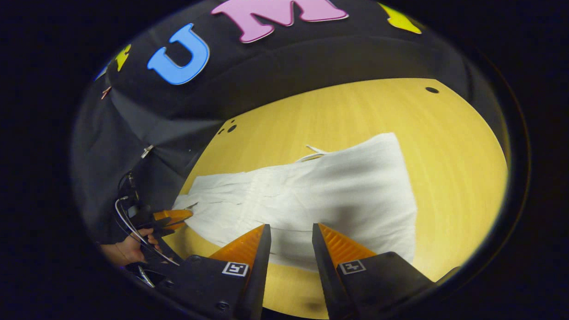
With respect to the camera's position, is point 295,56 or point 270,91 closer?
point 295,56

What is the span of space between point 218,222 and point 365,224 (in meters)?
0.288

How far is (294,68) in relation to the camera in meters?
0.445

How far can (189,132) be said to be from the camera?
28.57 inches

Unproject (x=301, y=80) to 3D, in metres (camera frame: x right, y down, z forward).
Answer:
(0.065, -0.353, 0.501)

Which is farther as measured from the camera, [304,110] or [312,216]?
[304,110]

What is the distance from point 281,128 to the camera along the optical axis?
18.15 inches

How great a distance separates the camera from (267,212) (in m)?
0.246

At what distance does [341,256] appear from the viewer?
0.076 m

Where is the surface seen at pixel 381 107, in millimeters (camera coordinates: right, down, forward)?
(272, -173, 328)

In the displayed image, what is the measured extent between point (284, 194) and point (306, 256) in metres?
0.129

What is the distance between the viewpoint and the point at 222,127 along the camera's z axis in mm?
779

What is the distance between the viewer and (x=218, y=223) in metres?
0.274

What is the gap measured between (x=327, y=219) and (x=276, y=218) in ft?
0.281

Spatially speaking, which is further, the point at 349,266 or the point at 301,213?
the point at 301,213

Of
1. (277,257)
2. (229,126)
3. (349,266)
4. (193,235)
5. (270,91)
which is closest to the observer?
(349,266)

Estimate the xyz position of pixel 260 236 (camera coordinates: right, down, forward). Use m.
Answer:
(-0.022, 0.079, 0.117)

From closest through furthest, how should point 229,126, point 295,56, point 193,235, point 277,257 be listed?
point 277,257 < point 193,235 < point 295,56 < point 229,126

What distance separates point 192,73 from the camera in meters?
0.427

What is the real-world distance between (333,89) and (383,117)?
11.67 inches

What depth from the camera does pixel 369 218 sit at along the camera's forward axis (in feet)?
0.537

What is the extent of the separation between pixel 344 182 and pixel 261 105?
58.6 centimetres

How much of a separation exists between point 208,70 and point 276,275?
73.4 centimetres
